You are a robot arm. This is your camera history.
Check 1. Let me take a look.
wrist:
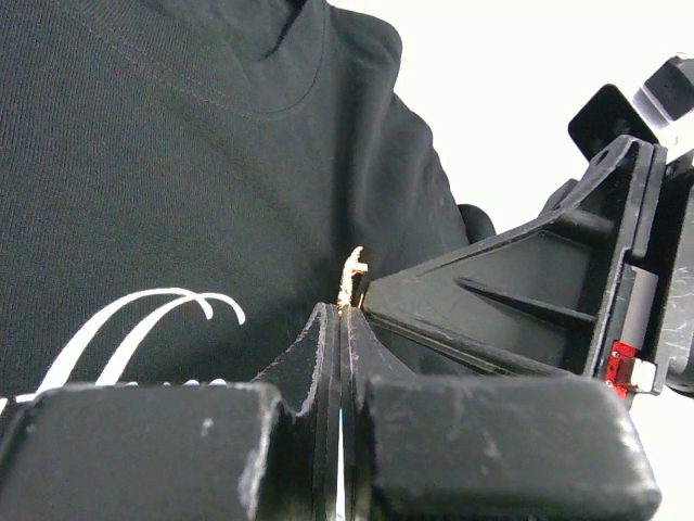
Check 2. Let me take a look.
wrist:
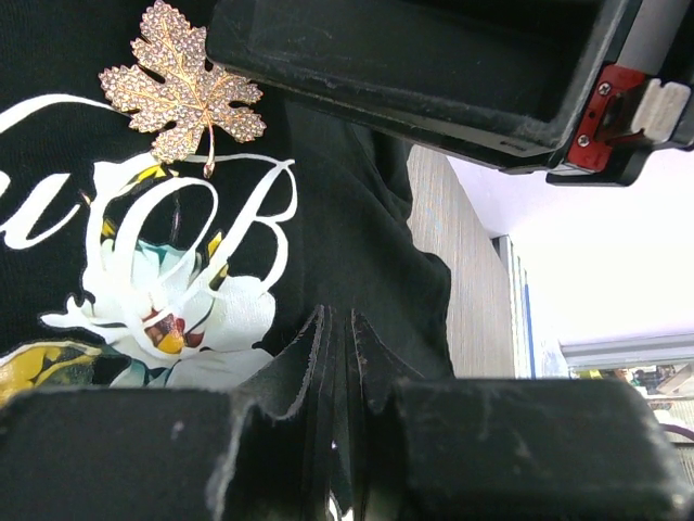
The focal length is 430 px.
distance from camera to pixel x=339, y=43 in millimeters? 85
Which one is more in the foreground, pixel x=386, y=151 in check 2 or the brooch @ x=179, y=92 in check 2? brooch @ x=179, y=92 in check 2
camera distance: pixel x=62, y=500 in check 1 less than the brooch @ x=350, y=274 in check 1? Yes.
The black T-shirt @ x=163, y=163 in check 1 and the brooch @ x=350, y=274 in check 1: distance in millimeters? 84
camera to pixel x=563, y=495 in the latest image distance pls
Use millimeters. 29
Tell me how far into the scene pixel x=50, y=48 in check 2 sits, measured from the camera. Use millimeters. 92
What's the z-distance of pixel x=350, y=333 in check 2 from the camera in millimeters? 115
